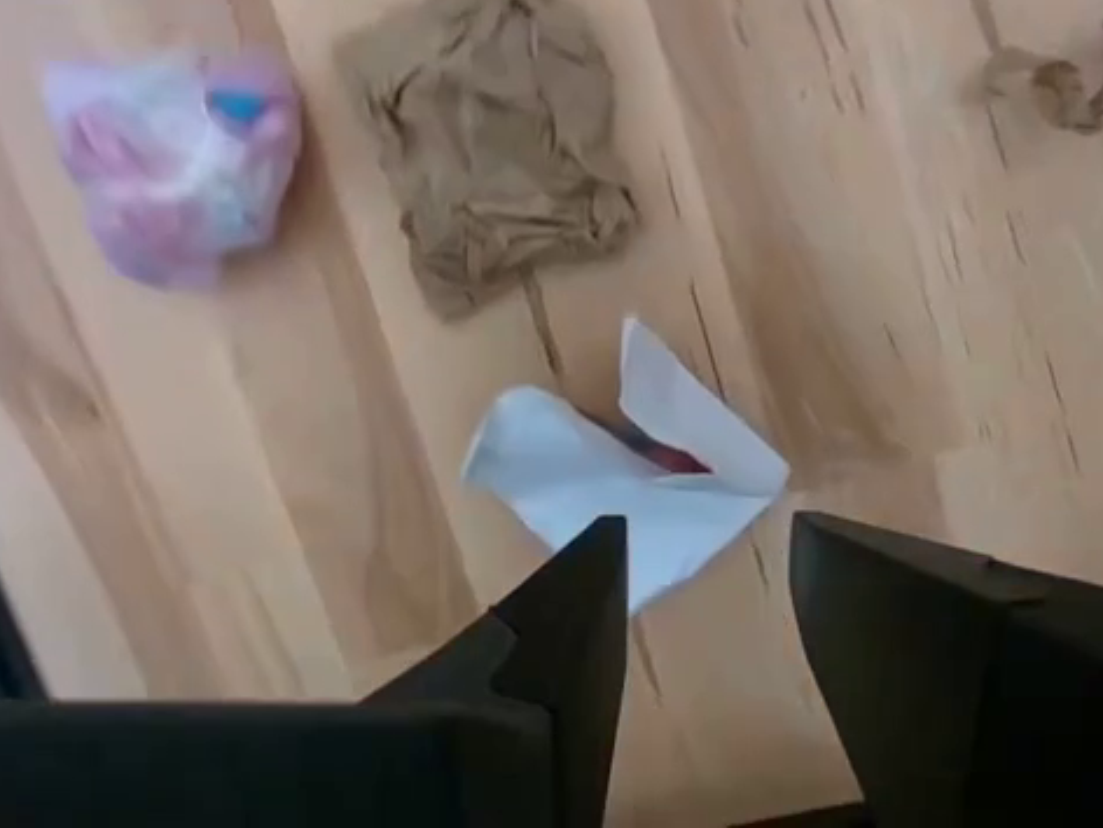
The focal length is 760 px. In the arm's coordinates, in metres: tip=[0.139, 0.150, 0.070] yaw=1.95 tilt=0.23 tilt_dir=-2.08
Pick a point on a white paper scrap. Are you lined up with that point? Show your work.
White paper scrap: pixel (622, 464)
Spot straight below the gripper: (728, 430)
Error right in the image: about -0.025 m
Error up in the image: about -0.009 m
Image right, in the arm's axes = (cos(yaw), sin(yaw)) = (cos(1.95), sin(1.95)) = (-0.370, 0.929)
Image up, in the arm's axes = (-sin(yaw), cos(yaw)) = (-0.929, -0.370)
Move = error right * image right + error up * image up = -0.025 * (-0.370, 0.929) + (-0.009) * (-0.929, -0.370) = (0.018, -0.020) m
Target = tip + move = (0.139, 0.150) + (0.018, -0.020) = (0.157, 0.130) m
Distance to move = sqrt(0.018^2 + (-0.020)^2) = 0.027 m
Lined up (within 0.02 m)? 0.027 >= 0.02, so no
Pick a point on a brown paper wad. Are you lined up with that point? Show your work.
Brown paper wad: pixel (489, 129)
Spot straight below the gripper: (728, 430)
Error right in the image: about -0.057 m
Error up in the image: about 0.071 m
Image right, in the arm's axes = (cos(yaw), sin(yaw)) = (cos(1.95), sin(1.95)) = (-0.370, 0.929)
Image up, in the arm's axes = (-sin(yaw), cos(yaw)) = (-0.929, -0.370)
Move = error right * image right + error up * image up = -0.057 * (-0.370, 0.929) + 0.071 * (-0.929, -0.370) = (-0.045, -0.079) m
Target = tip + move = (0.139, 0.150) + (-0.045, -0.079) = (0.094, 0.071) m
Distance to move = sqrt((-0.045)^2 + (-0.079)^2) = 0.091 m
Lined up (within 0.02 m)? 0.091 >= 0.02, so no
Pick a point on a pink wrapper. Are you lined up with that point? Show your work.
Pink wrapper: pixel (171, 127)
Spot straight below the gripper: (728, 430)
Error right in the image: about -0.125 m
Error up in the image: about 0.070 m
Image right, in the arm's axes = (cos(yaw), sin(yaw)) = (cos(1.95), sin(1.95)) = (-0.370, 0.929)
Image up, in the arm's axes = (-sin(yaw), cos(yaw)) = (-0.929, -0.370)
Move = error right * image right + error up * image up = -0.125 * (-0.370, 0.929) + 0.070 * (-0.929, -0.370) = (-0.019, -0.142) m
Target = tip + move = (0.139, 0.150) + (-0.019, -0.142) = (0.120, 0.008) m
Distance to move = sqrt((-0.019)^2 + (-0.142)^2) = 0.143 m
Lined up (within 0.02 m)? 0.143 >= 0.02, so no
